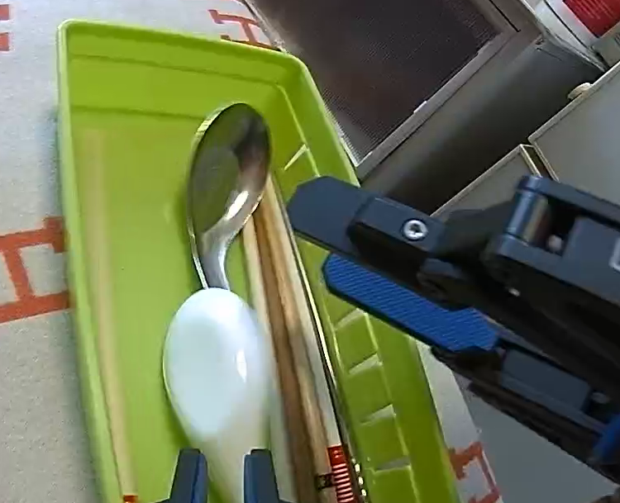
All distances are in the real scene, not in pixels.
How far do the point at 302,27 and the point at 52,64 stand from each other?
0.559 meters

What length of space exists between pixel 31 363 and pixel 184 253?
77mm

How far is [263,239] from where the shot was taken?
223 millimetres

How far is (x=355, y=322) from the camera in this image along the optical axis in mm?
205

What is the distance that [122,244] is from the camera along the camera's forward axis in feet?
0.623

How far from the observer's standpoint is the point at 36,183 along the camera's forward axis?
0.185 metres

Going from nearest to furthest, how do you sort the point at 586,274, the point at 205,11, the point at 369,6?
the point at 586,274, the point at 205,11, the point at 369,6

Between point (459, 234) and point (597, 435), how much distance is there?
0.070 meters

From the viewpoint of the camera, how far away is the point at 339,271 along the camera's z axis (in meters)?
0.165

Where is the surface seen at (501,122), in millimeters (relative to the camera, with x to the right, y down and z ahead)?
(238, -163, 584)

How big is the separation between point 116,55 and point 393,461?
203mm

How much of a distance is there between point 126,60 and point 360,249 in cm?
14.6

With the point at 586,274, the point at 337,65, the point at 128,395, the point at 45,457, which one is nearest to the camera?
the point at 586,274

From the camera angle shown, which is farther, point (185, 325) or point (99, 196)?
point (99, 196)

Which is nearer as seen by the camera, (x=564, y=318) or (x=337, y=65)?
(x=564, y=318)

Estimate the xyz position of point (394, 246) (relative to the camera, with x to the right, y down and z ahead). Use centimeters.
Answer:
(2.0, -0.1, 11.8)

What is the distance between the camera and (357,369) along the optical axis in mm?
203

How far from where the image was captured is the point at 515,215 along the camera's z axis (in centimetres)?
8.5

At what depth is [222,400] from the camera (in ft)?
0.496

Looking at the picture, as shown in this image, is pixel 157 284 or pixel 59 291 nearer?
pixel 59 291

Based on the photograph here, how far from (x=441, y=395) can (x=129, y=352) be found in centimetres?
15.7

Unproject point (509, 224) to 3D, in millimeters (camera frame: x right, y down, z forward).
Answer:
(36, -6, 86)

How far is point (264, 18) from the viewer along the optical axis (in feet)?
2.491
